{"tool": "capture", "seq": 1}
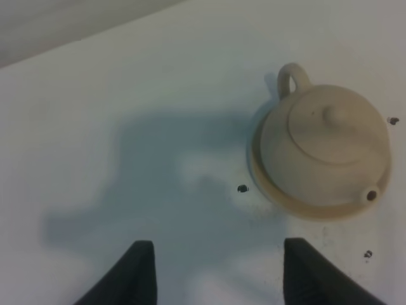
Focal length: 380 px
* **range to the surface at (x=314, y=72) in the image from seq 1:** 13.3 inches
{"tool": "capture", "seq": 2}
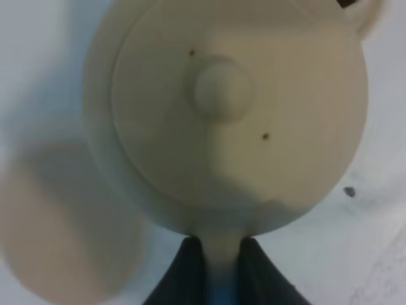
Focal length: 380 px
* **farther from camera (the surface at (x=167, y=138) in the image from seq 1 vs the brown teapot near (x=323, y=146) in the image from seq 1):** the surface at (x=167, y=138) in the image from seq 1
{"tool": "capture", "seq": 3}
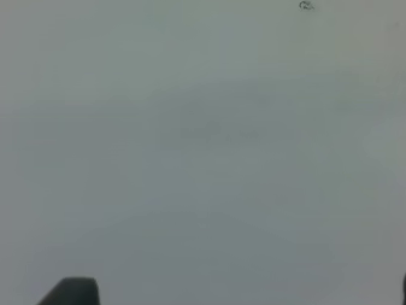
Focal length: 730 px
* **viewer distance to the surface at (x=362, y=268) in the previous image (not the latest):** 7.8 inches
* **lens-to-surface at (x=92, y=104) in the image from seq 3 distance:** 15.1 inches
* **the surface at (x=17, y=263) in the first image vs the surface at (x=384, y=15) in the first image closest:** the surface at (x=17, y=263) in the first image
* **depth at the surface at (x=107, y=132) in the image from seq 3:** 14.6 inches
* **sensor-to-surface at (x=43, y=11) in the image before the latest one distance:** 8.8 inches
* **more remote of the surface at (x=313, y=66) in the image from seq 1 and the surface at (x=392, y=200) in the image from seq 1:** the surface at (x=313, y=66) in the image from seq 1
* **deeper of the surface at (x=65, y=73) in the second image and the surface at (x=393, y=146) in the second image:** the surface at (x=65, y=73) in the second image
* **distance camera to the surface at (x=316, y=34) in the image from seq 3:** 16.2 inches
